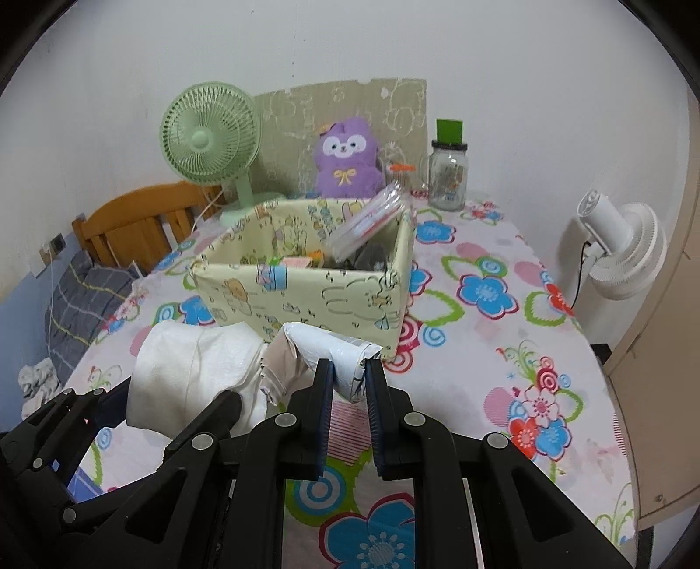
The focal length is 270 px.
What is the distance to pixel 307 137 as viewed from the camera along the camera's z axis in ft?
1.835

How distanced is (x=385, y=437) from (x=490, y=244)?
40.7 cm

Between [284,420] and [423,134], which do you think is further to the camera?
[423,134]

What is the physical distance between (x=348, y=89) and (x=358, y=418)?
2.066 ft

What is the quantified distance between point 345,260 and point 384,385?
197 millimetres

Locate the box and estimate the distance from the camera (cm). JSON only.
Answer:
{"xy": [306, 293], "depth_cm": 20.2}

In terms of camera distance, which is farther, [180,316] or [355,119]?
[355,119]

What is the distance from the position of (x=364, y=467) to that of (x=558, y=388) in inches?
7.60

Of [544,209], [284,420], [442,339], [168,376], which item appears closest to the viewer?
[284,420]

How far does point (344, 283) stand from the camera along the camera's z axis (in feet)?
0.616

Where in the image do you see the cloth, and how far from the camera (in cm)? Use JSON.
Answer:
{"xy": [193, 372], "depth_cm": 11.9}

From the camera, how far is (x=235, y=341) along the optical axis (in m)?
0.129

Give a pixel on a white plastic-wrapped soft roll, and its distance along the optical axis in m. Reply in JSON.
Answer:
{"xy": [333, 350], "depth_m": 0.124}

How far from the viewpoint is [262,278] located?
7.98 inches

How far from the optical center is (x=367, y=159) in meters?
0.491

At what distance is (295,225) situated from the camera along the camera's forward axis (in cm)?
33.4

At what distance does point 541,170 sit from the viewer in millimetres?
502

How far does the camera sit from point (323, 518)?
14.1cm

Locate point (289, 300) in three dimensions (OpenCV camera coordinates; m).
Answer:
(-0.047, 0.001, 0.213)

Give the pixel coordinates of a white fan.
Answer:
(621, 258)

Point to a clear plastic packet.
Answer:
[368,223]

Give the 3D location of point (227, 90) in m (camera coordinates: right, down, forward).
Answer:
(-0.209, -0.362, 0.326)
